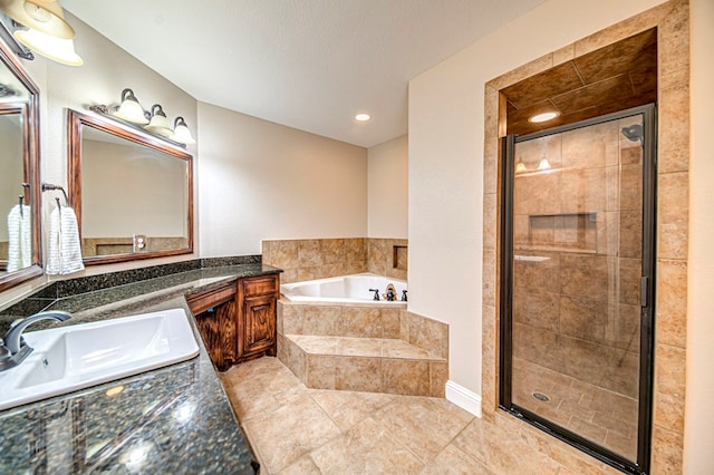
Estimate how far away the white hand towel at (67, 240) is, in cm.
150.6
